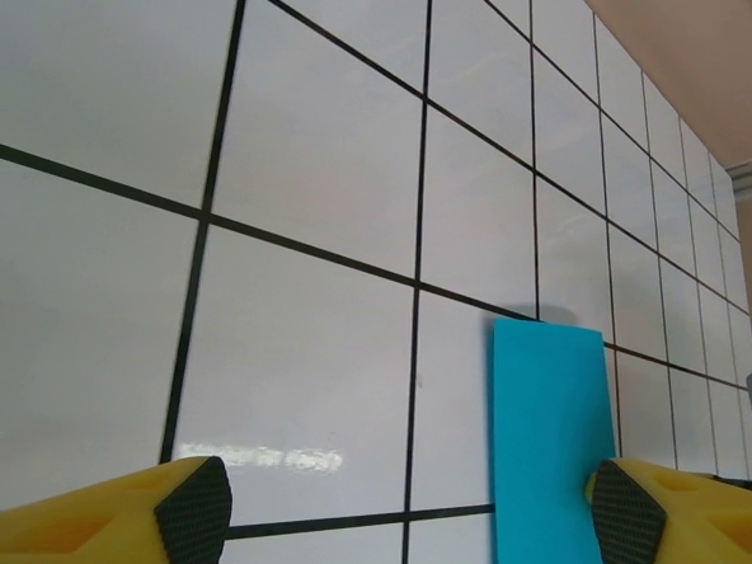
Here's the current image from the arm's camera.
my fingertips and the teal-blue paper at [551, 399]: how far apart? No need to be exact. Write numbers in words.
Twenty centimetres
